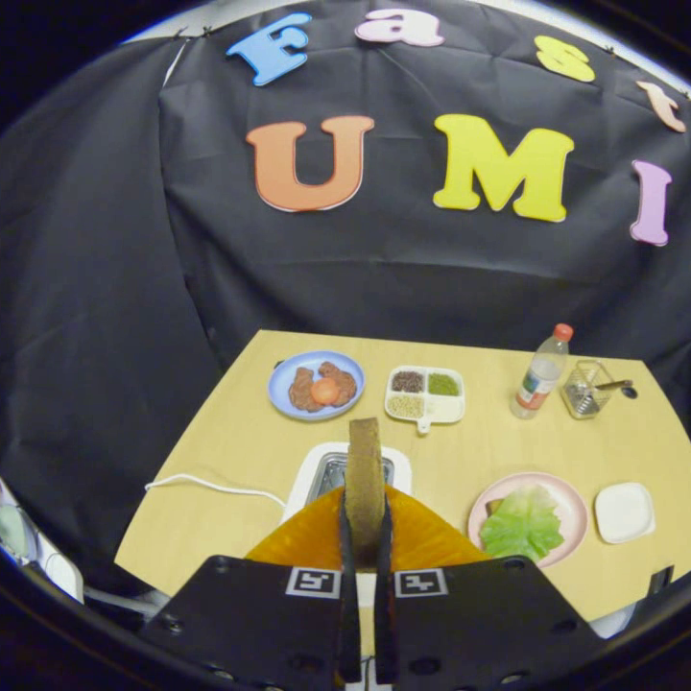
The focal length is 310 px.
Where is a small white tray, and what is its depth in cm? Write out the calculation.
Pixel: (443, 409)
Edge pixels: (384, 396), (464, 404)
Apparent span = √((464 − 384)² + (404 − 396)²) = 80 px
Real span ≈ 16.4 cm
Distance from the camera = focal length × real span ÷ apparent span = 310 × 16.4 ÷ 80 = 63.5 cm
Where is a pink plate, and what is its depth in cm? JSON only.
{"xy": [572, 507], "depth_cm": 36.9}
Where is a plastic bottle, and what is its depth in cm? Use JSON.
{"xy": [546, 368], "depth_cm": 49.5}
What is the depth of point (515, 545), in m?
0.32
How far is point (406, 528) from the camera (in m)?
0.10
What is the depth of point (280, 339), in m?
0.81
